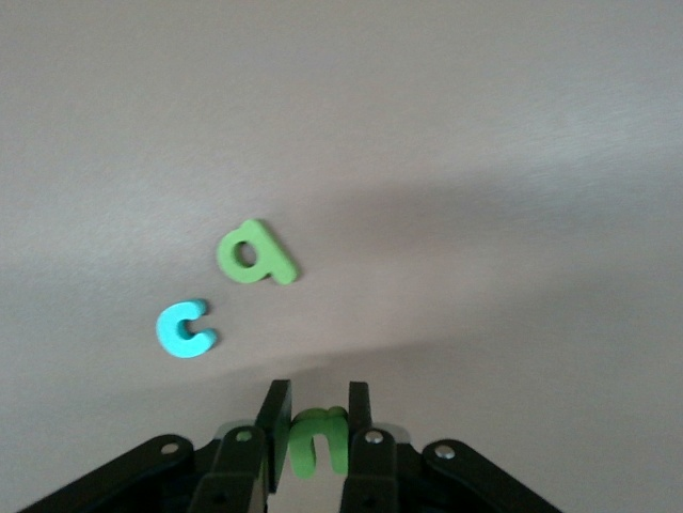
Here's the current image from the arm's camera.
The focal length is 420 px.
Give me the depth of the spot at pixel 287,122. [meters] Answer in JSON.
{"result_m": 0.179}

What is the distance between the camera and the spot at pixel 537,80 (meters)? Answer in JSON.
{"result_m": 0.177}

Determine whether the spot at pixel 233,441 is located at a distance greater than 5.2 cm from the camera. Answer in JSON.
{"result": true}

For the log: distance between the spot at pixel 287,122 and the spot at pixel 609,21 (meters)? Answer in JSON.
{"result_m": 0.144}

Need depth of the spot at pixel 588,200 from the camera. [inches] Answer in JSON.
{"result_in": 7.2}

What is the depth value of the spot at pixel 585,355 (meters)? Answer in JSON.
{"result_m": 0.189}

